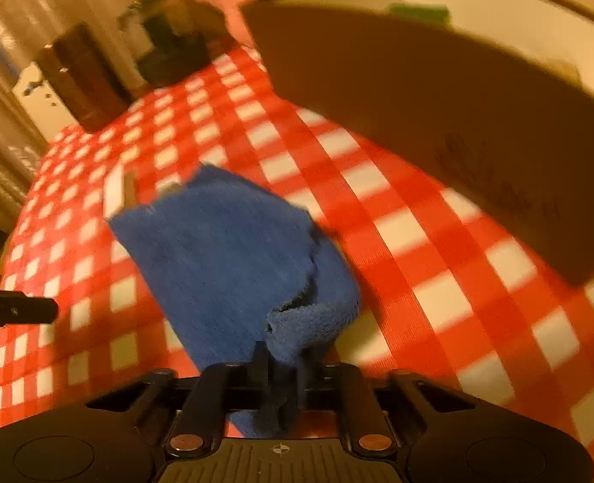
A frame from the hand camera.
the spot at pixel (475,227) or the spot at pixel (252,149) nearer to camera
the spot at pixel (475,227)

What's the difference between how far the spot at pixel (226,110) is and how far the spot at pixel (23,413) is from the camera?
roughly 16.0cm

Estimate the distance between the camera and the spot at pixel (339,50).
roughly 20.0cm

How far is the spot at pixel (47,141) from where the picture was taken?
roughly 110.8cm

